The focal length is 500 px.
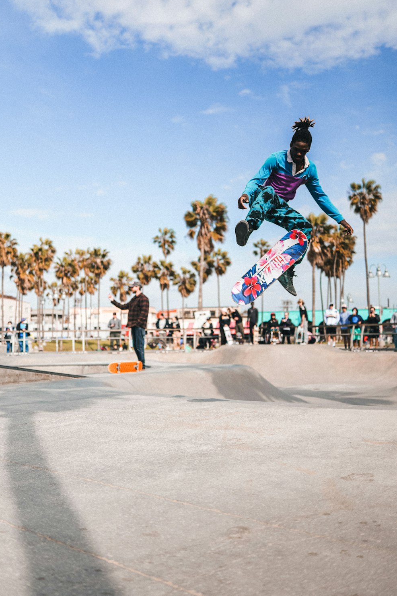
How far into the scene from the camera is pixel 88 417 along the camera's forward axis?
4.35m

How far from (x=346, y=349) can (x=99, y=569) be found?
16405mm

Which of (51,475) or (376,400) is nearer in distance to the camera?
(51,475)

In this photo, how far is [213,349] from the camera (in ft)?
60.3

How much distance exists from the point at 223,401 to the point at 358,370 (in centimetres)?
1011

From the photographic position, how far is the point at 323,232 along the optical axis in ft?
145

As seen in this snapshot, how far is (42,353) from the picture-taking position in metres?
18.7

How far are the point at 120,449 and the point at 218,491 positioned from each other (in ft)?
3.34

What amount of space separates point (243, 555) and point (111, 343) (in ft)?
69.5

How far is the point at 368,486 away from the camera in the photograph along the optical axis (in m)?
2.49

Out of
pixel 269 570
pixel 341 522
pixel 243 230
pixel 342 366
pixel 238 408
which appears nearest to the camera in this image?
pixel 269 570

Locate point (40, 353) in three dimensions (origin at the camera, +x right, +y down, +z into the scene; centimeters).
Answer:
(-589, 209, 1877)

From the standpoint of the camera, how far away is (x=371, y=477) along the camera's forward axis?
2.61 meters

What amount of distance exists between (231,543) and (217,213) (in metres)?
40.0

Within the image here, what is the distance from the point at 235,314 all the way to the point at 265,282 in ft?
37.0

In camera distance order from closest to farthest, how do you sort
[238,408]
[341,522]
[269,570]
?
[269,570] < [341,522] < [238,408]

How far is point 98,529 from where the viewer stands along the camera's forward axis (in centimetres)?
214

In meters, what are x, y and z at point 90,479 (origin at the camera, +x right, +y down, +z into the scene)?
(-0.59, 0.99, 2.76)

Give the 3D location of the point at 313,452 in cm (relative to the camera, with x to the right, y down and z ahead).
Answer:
(71, 94, 308)

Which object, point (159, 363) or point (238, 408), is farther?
point (159, 363)

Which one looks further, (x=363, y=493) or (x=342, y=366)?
(x=342, y=366)

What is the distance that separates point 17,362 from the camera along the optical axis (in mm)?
14649

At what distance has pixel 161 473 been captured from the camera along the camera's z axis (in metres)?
2.81
